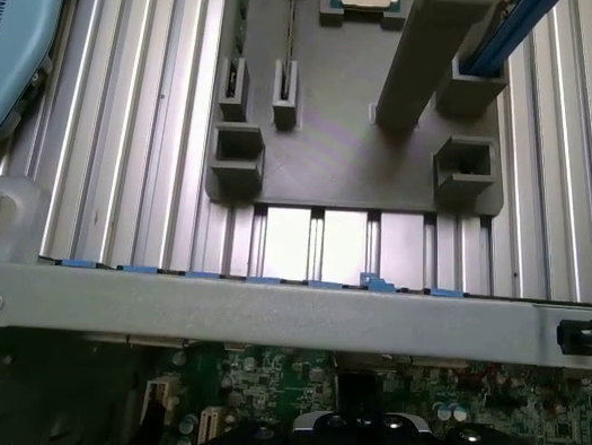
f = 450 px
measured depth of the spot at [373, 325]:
0.121 m
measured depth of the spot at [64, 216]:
0.310 m
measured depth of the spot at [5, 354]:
0.140 m
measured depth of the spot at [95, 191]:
0.315 m
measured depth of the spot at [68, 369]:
0.177 m
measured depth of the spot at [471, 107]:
0.312 m
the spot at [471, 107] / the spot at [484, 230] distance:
0.089 m
